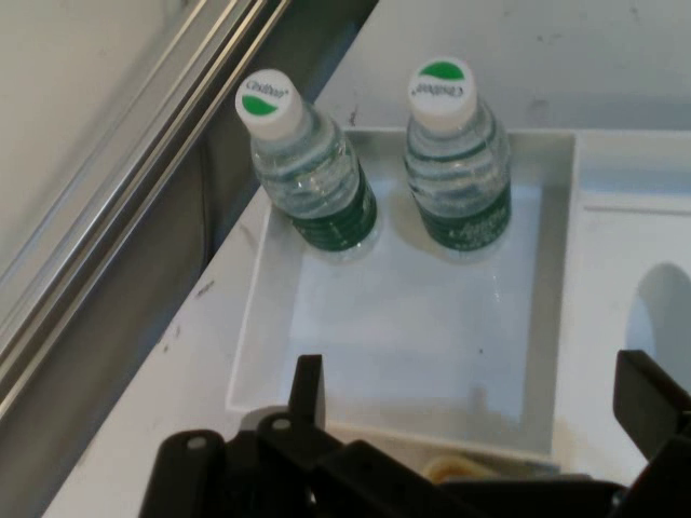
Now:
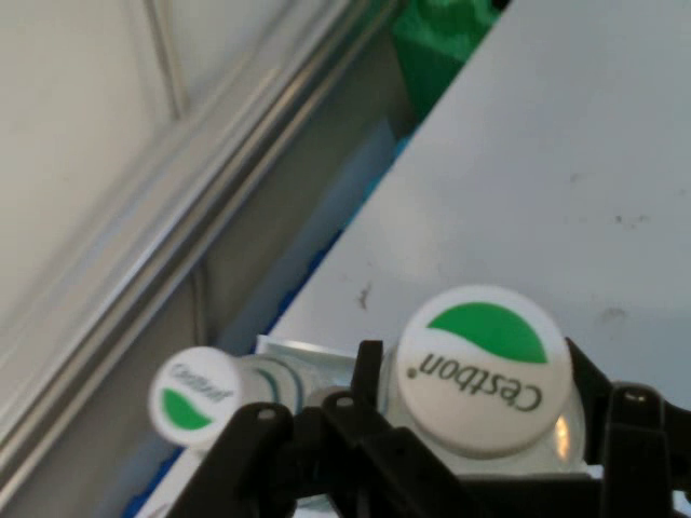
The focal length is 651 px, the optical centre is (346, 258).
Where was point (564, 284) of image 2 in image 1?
[502, 88]
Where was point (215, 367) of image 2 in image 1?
[276, 79]
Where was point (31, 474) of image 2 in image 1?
[93, 296]
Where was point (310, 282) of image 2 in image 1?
hidden
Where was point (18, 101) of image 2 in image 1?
out of view
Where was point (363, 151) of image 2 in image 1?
[334, 48]
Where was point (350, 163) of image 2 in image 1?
[324, 59]
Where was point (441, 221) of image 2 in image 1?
[408, 55]
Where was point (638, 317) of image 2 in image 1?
[556, 103]
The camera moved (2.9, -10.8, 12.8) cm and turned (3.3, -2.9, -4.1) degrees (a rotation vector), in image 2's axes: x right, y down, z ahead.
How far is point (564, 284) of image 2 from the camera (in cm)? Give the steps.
Same point in image 1: (502, 88)
Lens distortion: small
Corrected for the turn = (502, 88) rotated by (-3.3, 2.9, 4.1) degrees = (546, 138)
Parallax in y = 138 − 284 = -146 px
Pixels from centre = 138 − 258 = -120 px
Depth = (focal length × move down − pixels from centre × move ahead) / parallax = (651 × (-10.8) − (-120) × 12.8) / (-146) = (-7030.8 − (-1536)) / (-146) = -5494.8 / (-146) = 37.6 cm
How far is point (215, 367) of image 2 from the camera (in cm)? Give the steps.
Same point in image 1: (276, 79)
Lens distortion: small
Corrected for the turn = (276, 79) rotated by (-3.3, 2.9, 4.1) degrees = (321, 116)
Parallax in y = 116 − 367 = -251 px
Pixels from centre = 116 − 258 = -142 px
Depth = (focal length × move down − pixels from centre × move ahead) / parallax = (651 × (-10.8) − (-142) × 12.8) / (-251) = (-7030.8 − (-1817.6)) / (-251) = -5213.2 / (-251) = 20.8 cm
